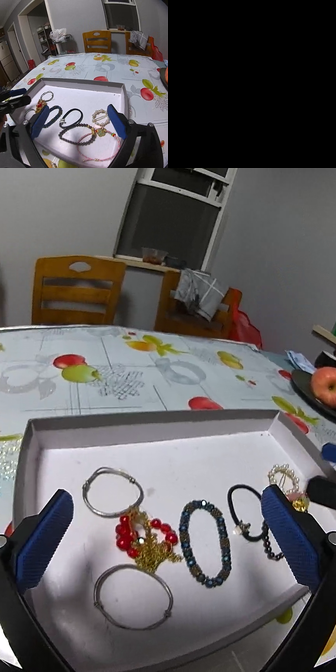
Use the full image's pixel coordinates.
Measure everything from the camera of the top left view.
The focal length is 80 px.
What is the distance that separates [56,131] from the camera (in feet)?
0.48

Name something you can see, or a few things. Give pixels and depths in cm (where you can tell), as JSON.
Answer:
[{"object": "pink string bracelet", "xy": [99, 146]}, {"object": "dark beaded bracelet", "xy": [78, 134]}, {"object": "pearl clip", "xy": [100, 117], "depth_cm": 16.4}, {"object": "shallow white tray", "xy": [82, 84], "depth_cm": 23.2}]

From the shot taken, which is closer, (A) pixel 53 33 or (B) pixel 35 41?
(A) pixel 53 33

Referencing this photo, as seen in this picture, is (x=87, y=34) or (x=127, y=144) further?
(x=87, y=34)

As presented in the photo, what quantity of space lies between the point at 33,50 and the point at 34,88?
2.32 meters

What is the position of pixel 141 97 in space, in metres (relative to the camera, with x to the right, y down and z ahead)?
(0.169, 0.039, 0.184)

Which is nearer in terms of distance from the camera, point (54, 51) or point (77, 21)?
point (77, 21)

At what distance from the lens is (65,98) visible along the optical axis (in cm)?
22.6

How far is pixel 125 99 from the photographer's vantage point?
156 mm

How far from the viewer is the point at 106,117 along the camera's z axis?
0.16 m

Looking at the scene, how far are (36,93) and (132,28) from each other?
1.31 m

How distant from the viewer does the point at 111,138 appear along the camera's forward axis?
0.12 m

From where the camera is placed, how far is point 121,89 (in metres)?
0.20

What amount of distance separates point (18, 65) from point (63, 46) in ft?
8.46

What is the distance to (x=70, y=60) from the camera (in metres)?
0.47

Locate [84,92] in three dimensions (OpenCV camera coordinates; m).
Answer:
(0.001, 0.025, 0.234)

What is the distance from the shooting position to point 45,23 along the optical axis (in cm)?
174.9

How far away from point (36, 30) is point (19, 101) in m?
2.73
